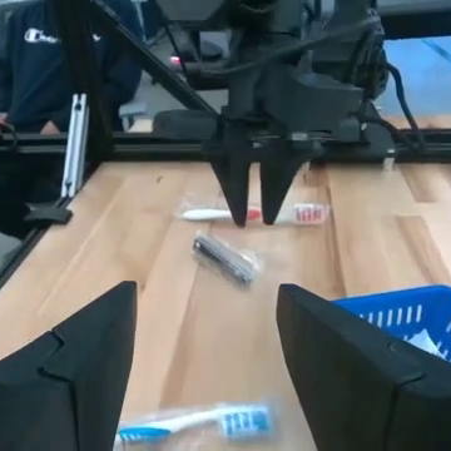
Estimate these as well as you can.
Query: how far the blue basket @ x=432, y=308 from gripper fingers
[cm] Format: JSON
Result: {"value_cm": 24.0}
